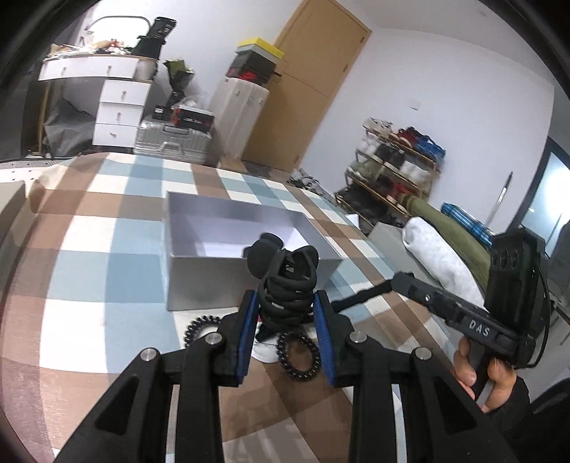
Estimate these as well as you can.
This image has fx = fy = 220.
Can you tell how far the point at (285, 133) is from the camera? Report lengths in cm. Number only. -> 211.0
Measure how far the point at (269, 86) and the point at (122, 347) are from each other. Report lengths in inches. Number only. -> 86.1
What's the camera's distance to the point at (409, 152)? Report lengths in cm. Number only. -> 125.9
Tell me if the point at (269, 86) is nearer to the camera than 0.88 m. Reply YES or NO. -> NO
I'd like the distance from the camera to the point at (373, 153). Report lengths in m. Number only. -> 1.412
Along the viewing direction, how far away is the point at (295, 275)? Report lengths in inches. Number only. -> 4.4
